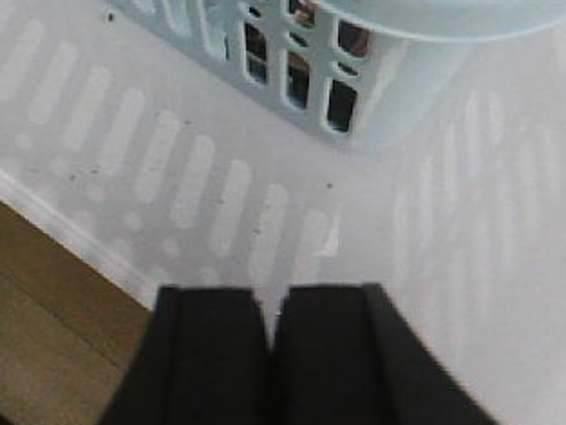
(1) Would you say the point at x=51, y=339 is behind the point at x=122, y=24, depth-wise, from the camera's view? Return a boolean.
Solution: True
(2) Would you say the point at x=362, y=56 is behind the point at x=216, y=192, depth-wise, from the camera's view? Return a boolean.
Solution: False
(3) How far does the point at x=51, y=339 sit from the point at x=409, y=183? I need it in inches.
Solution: 34.3 inches.
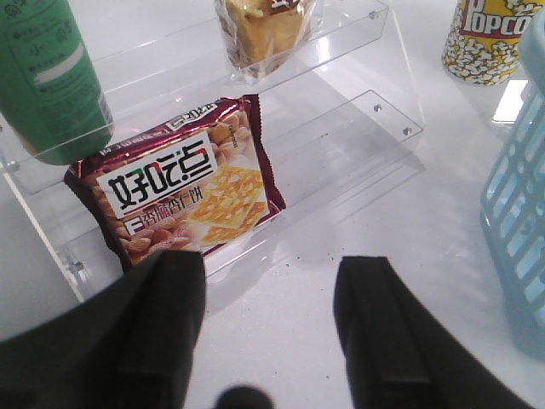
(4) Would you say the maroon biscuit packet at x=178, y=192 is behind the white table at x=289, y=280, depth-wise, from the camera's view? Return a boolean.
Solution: False
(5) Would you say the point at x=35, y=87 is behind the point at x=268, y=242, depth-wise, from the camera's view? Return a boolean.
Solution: False
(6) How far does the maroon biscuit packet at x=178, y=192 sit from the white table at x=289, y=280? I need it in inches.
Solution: 5.0 inches.
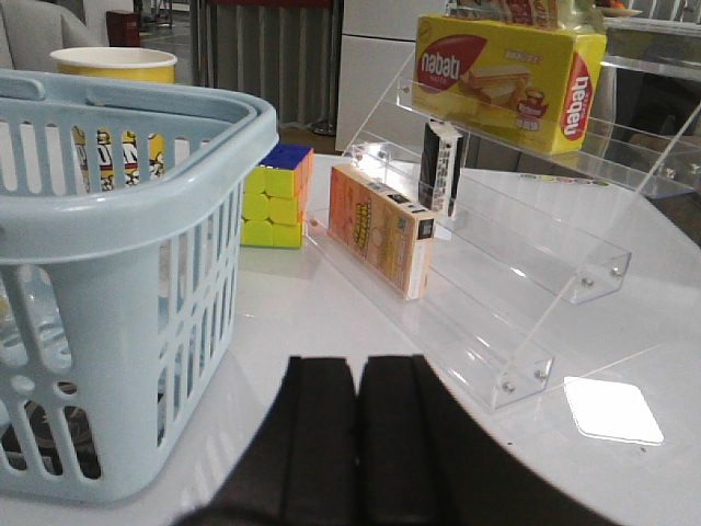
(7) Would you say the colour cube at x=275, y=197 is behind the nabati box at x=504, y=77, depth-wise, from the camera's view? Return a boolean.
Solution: True
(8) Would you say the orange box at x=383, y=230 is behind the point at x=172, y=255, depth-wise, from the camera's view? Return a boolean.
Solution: True
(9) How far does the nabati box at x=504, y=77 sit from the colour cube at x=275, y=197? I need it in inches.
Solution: 9.6 inches.
